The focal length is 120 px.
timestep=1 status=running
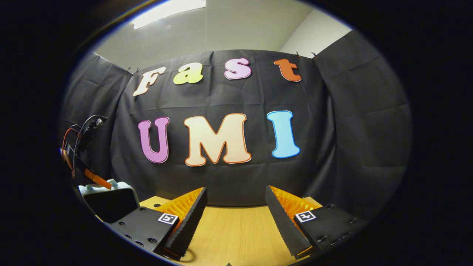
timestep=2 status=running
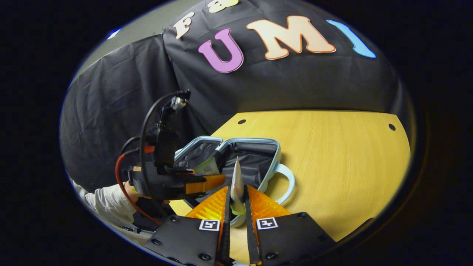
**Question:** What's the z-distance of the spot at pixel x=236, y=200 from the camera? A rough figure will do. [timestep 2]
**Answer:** 11 centimetres

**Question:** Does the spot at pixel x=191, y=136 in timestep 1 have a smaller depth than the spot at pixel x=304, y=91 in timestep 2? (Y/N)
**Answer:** N

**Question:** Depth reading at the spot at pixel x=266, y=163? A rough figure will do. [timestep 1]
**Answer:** 62 centimetres

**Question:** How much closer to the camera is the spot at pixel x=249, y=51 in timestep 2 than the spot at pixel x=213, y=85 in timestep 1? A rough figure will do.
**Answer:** 22 centimetres

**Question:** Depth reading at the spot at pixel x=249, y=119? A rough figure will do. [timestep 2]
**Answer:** 70 centimetres

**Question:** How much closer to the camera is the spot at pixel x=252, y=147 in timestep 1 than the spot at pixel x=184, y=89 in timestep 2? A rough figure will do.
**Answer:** 17 centimetres

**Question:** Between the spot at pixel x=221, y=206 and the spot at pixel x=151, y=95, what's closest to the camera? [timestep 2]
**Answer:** The spot at pixel x=221, y=206

